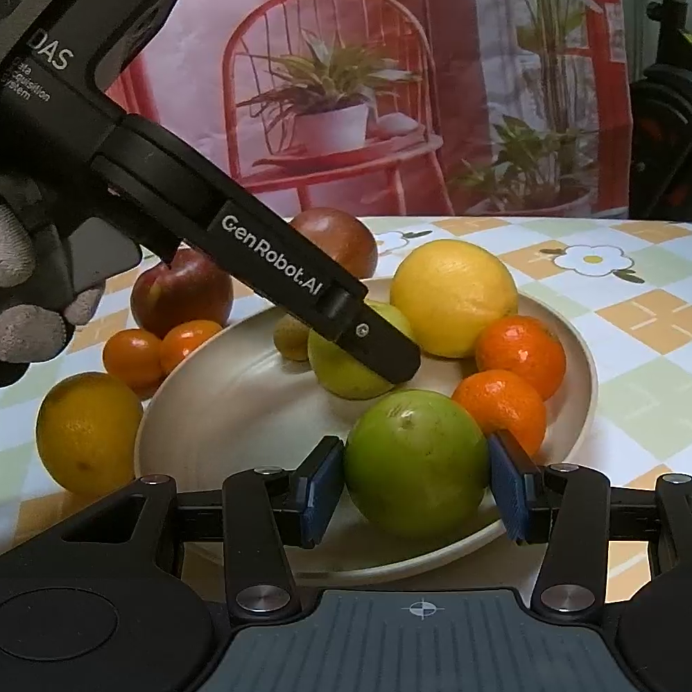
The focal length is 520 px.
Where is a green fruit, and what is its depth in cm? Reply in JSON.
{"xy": [414, 455], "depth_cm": 12.7}
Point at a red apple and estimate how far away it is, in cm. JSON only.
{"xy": [184, 289], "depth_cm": 28.1}
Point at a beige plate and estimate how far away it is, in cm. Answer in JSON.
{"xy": [238, 408], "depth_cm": 24.3}
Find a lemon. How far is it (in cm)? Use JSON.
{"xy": [87, 421], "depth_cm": 17.8}
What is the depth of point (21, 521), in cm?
18.5
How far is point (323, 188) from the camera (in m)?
0.962
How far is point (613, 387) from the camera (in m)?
0.223
